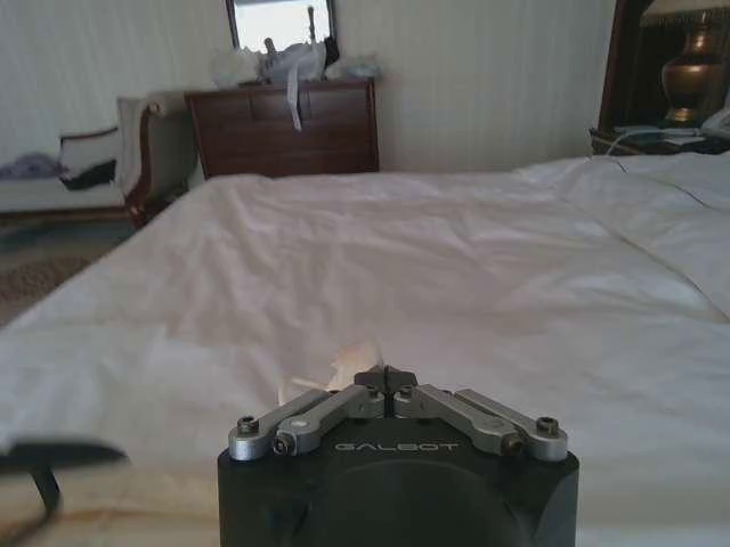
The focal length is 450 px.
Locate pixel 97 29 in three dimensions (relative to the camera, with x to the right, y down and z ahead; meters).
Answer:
(-1.816, -1.719, 3.069)

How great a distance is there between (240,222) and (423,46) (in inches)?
99.71

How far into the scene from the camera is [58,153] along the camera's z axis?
3440 millimetres

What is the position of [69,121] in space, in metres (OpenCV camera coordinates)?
(-2.190, -1.172, 3.338)

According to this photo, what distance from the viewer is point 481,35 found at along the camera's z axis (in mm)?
2993

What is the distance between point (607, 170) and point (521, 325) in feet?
2.48

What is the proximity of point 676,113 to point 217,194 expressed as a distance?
77.35 inches

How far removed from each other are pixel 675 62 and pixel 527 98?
131.9 centimetres

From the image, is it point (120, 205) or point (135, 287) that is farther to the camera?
point (120, 205)

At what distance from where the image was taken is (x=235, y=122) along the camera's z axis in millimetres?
2815

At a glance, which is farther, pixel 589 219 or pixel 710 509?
pixel 589 219

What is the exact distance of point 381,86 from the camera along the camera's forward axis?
10.329 feet

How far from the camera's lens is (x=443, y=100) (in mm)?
3172

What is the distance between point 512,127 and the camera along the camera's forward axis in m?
3.22

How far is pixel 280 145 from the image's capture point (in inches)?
112.76

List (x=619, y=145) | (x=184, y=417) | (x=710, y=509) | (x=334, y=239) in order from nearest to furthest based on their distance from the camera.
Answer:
(x=710, y=509)
(x=184, y=417)
(x=334, y=239)
(x=619, y=145)

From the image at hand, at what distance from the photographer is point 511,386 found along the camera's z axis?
0.48 m

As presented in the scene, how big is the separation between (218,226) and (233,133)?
2.00 metres

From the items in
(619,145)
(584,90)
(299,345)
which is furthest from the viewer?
(584,90)

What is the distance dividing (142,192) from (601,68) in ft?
10.36

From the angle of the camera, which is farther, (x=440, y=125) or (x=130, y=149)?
(x=440, y=125)

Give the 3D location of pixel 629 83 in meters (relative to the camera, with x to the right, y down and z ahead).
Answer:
(1.786, -1.278, 2.926)

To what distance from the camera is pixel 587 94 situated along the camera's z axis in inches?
122.22
